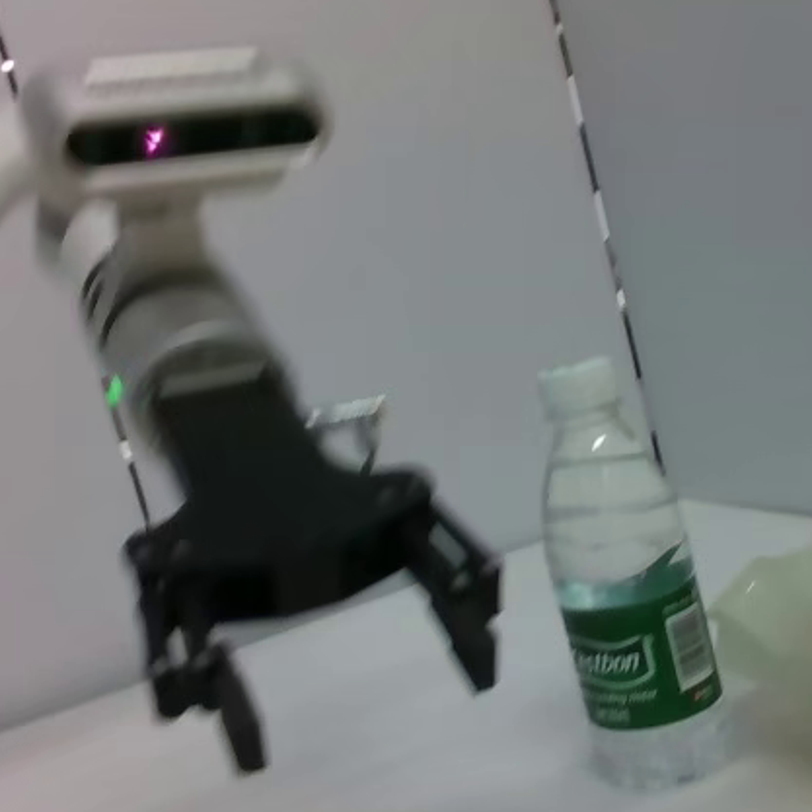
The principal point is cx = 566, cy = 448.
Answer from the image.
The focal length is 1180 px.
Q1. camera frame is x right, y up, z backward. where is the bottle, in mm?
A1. (25, -61, -464)

